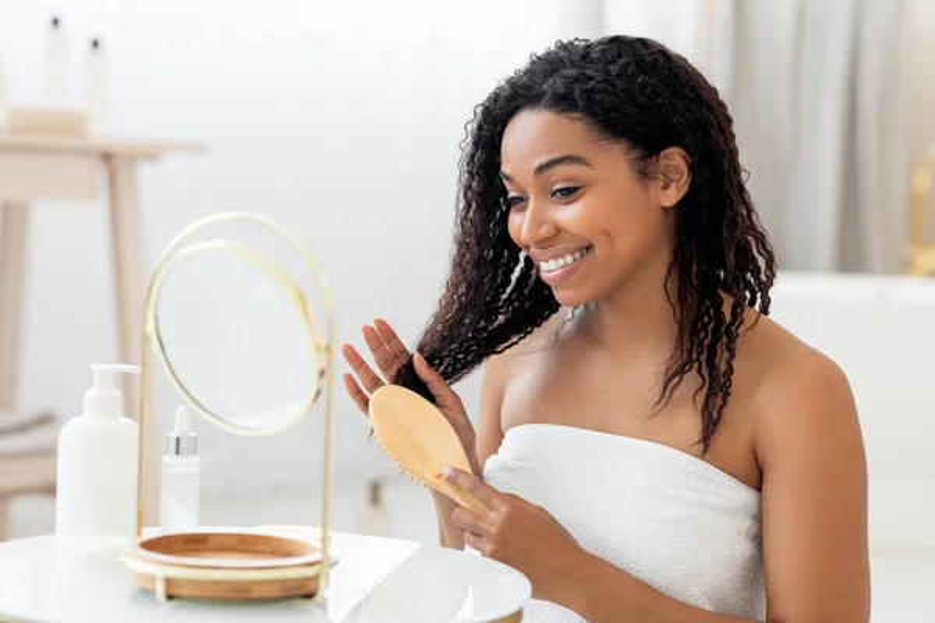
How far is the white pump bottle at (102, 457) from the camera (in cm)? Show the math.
Opposite edges: (100, 364), (95, 550)
Actual size ≈ 17.4 cm
Size in the image = √((100 − 95)² + (550 − 364)²) = 186 px
Focal length ≈ 2400 px
Distance = focal length × actual size / size in the image = 2400 × 17.4 / 186 = 224.5 cm
